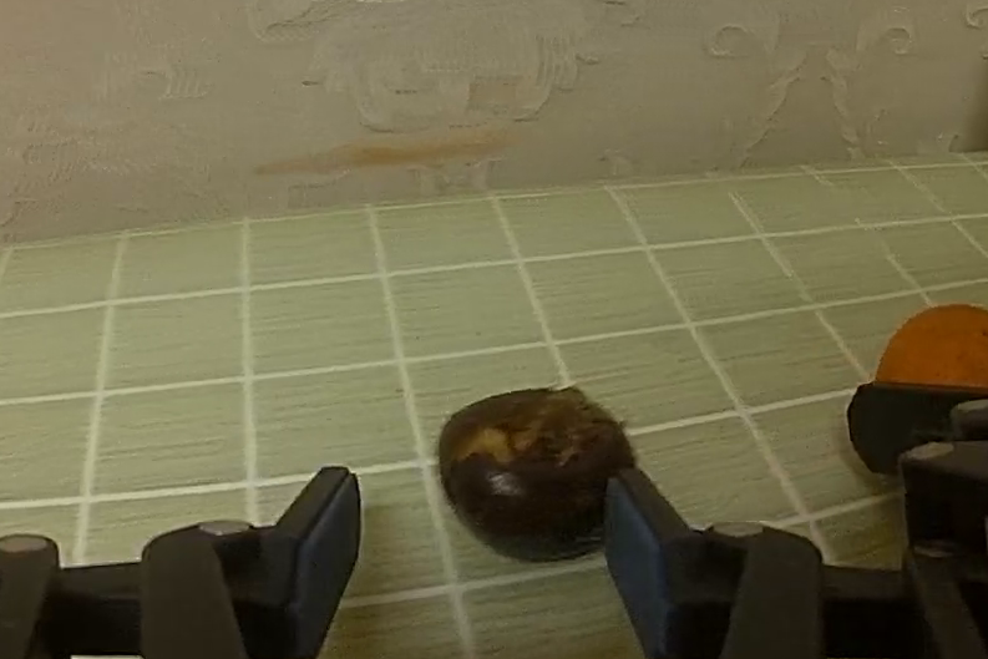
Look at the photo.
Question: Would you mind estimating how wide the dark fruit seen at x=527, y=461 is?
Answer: 3.7cm.

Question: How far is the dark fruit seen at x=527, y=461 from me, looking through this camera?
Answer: 17.2cm.

